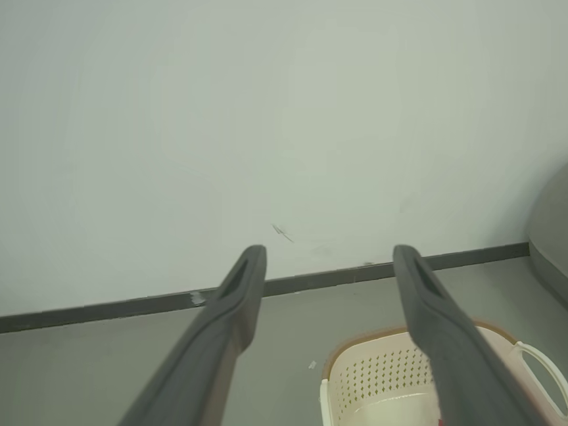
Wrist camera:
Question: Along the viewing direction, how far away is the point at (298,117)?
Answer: About 52.8 cm.

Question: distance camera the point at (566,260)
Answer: About 52.2 cm.

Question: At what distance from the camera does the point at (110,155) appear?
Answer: 55.4 cm, roughly.

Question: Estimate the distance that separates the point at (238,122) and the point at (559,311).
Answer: Approximately 73.8 cm.

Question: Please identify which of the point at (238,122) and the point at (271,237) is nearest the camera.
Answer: That would be the point at (238,122).

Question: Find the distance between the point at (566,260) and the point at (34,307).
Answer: Approximately 106.6 cm.

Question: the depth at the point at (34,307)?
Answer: Roughly 73.0 cm from the viewpoint.

